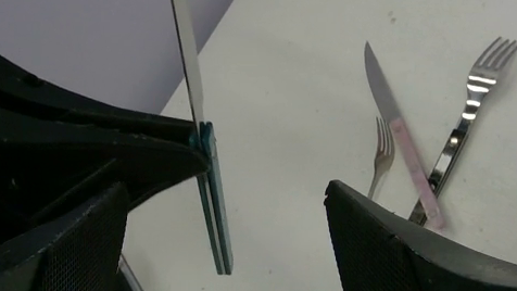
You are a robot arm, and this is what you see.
The distance from the camera to the plain metal fork at (487, 71) is 37 cm.
The all-silver fork at (386, 141) is located 32 cm from the end effector's fingertips.
The lateral shift required before the jaws line up with the plain metal fork at (487, 71) is 23 cm right.
To be level with the pink-handled knife at (382, 96), the gripper must still advance 24 cm.
